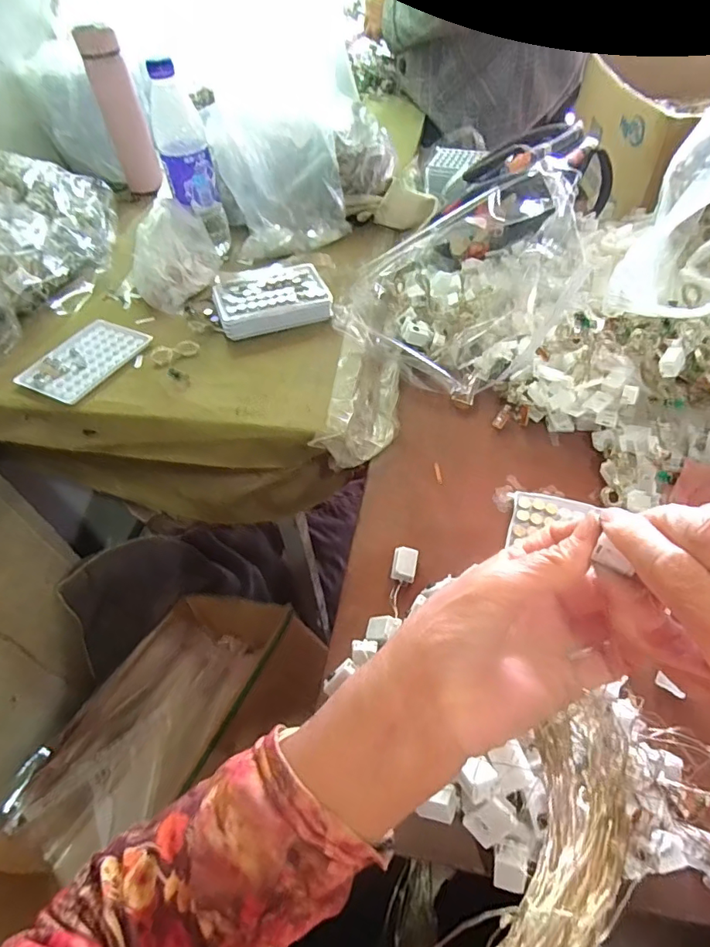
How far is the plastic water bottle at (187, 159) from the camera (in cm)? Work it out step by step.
Edge pixels: (166, 57), (220, 257)
True size ≈ 28.3 cm
Size in pixels = √((220 - 166)² + (257 - 57)²) = 207 px
Focal length ≈ 510 px
Depth = focal length · true size / size in pixels = 510 · 28.3 / 207 = 69.7 cm
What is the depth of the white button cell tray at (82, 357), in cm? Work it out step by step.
Edge pixels: (13, 382), (152, 338)
True size ≈ 17.4 cm
Size in pixels = √((152 - 13)² + (382 - 338)²) = 146 px
Depth = focal length · true size / size in pixels = 510 · 17.4 / 146 = 60.8 cm
